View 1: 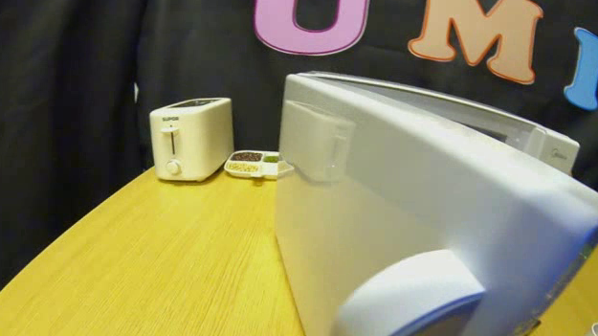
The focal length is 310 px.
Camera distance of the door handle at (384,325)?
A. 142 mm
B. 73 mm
B. 73 mm
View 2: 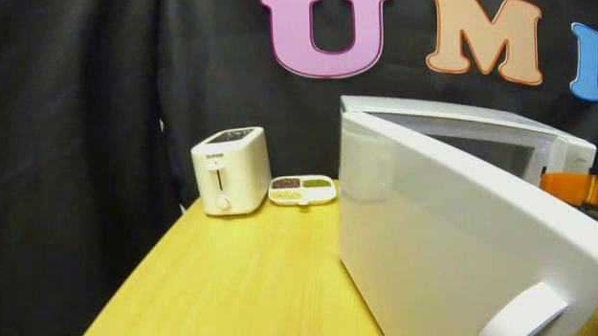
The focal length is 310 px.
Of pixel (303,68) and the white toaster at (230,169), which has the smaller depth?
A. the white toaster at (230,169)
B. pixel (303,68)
A. the white toaster at (230,169)
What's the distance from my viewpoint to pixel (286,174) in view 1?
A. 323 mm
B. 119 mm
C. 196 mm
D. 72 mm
A. 323 mm
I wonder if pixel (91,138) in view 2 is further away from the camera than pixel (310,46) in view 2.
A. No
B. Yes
A. No
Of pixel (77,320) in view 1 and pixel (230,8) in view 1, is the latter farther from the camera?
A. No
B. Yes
B. Yes
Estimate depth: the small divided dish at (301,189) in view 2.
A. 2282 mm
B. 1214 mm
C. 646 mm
C. 646 mm
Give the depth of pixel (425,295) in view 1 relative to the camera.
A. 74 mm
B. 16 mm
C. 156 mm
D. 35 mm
A. 74 mm
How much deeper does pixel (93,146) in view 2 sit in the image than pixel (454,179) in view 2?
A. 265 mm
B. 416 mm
B. 416 mm
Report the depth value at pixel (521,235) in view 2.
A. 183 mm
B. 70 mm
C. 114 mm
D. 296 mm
C. 114 mm
